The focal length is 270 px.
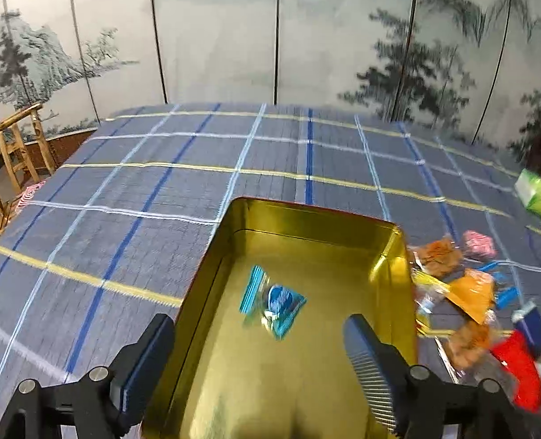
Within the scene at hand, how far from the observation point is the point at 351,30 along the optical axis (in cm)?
81.4

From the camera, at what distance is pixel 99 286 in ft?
0.801

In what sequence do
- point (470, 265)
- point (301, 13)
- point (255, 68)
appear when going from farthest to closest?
point (255, 68), point (301, 13), point (470, 265)

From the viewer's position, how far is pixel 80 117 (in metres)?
1.217

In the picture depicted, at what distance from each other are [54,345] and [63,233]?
166 mm

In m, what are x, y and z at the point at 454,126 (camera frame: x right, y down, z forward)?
(0.851, -0.454, 1.008)

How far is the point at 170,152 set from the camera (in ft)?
1.423

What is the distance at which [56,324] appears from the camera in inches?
8.06

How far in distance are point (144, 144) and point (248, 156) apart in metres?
0.209

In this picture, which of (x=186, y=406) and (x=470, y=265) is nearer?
(x=186, y=406)

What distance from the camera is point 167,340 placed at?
9.2 cm

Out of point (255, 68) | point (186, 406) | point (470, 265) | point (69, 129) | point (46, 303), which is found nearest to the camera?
point (186, 406)

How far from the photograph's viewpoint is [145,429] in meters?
0.126

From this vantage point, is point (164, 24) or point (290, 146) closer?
point (290, 146)

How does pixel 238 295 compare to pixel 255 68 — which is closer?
pixel 238 295

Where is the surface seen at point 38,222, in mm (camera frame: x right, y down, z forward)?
(-356, -6, 311)

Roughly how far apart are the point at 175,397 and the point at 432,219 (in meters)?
0.374

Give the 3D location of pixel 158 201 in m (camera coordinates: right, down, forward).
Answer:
(-0.147, -0.026, 0.342)

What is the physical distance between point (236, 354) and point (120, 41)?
1.335 metres

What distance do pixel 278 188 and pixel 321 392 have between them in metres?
0.257

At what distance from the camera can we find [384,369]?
70 mm

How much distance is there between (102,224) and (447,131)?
4.376ft

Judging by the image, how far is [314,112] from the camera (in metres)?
0.573
